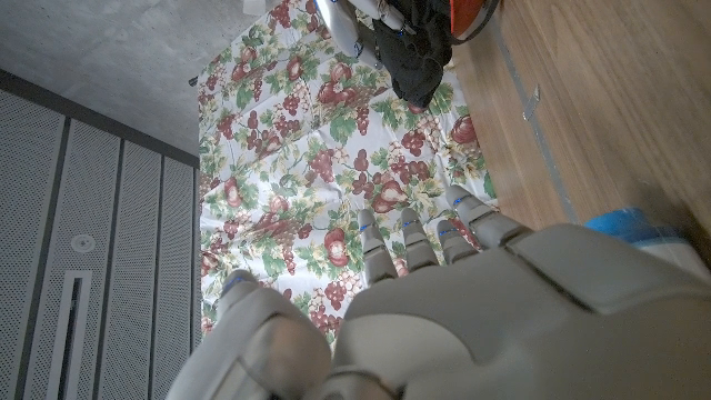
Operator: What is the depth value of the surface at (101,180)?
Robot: 117.2 cm
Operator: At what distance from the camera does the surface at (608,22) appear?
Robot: 16.0 cm
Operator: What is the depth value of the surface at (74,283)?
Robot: 100.5 cm
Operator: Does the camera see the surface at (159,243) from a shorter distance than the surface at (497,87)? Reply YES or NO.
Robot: NO
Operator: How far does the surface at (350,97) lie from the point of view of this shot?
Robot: 73.3 cm
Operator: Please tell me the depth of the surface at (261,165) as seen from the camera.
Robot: 76.4 cm
